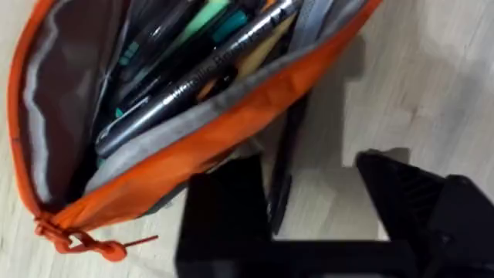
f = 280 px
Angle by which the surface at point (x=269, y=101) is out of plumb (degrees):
34
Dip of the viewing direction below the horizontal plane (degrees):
82
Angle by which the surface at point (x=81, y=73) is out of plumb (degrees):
1
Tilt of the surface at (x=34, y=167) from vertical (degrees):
48
